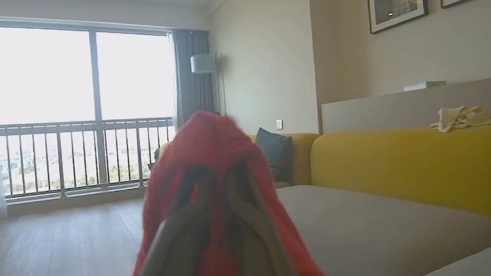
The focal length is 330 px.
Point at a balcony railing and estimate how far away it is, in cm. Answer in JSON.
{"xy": [66, 157], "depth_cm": 329.3}
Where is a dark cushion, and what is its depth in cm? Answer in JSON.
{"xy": [273, 143], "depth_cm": 217.3}
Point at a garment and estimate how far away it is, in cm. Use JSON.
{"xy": [458, 117], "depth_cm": 135.9}
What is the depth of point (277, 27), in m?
2.775
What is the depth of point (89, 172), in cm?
338.2
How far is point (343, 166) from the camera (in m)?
1.782
